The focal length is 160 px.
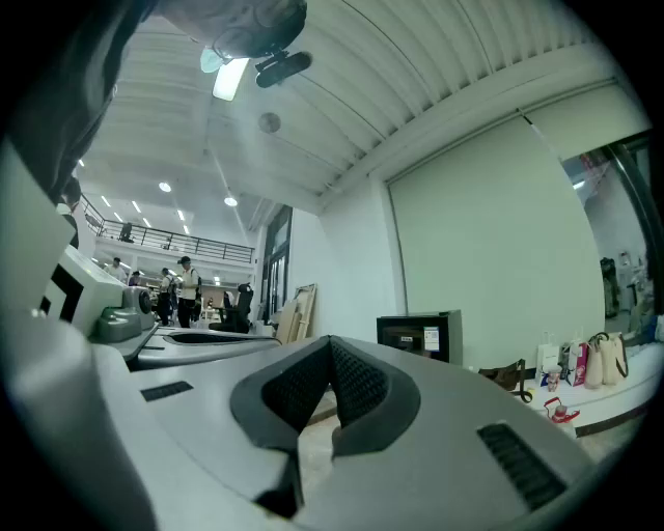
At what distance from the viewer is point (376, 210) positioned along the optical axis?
1.65 m

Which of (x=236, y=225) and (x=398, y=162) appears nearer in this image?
(x=398, y=162)

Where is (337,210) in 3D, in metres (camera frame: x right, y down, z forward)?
(0.069, -0.786, 2.243)

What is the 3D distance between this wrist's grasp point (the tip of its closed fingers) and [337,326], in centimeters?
188.3

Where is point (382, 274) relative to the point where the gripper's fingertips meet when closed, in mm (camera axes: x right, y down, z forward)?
(497, 60, 1403)

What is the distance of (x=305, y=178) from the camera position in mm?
2109

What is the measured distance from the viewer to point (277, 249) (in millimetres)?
4857

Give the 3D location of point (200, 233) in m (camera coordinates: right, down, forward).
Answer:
(-5.892, -1.297, 5.676)

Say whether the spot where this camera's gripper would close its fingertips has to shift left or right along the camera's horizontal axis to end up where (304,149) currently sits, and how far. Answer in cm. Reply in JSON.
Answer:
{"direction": "left", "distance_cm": 33.9}

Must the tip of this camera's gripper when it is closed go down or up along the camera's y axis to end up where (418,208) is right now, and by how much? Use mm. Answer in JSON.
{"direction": "up", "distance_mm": 607}

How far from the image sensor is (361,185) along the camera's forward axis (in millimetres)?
1932

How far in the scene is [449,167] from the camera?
3.883ft

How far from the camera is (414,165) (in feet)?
4.85

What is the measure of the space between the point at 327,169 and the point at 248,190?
1128mm

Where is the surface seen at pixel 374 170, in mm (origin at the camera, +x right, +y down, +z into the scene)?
(508, -1149, 1742)

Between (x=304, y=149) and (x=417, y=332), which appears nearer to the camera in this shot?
(x=417, y=332)

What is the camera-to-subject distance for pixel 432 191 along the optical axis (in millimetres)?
1330

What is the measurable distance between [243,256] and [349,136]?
22.472 feet

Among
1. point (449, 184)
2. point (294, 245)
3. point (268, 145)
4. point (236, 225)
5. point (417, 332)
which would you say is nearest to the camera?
point (417, 332)

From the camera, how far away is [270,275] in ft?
17.01

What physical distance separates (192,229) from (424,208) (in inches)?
326.01

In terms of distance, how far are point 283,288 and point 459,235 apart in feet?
12.74

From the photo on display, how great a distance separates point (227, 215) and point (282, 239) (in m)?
3.56

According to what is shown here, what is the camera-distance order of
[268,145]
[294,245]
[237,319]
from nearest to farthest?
[268,145] → [237,319] → [294,245]

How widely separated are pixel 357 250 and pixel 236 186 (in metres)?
1.82

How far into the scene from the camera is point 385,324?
78.2cm
